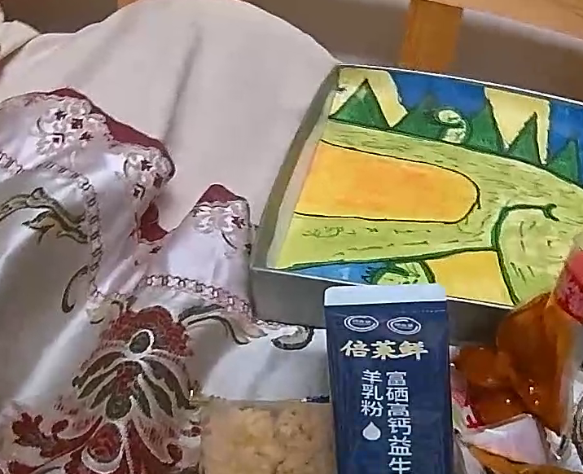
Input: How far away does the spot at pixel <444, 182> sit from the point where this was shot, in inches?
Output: 16 inches
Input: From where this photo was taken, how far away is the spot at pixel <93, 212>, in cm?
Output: 30 centimetres
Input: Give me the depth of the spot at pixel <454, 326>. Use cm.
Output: 28 centimetres
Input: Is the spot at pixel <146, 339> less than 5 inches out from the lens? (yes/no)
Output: no
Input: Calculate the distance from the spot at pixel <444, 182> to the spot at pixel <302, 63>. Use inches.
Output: 6 inches
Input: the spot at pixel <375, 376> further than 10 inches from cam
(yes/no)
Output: no
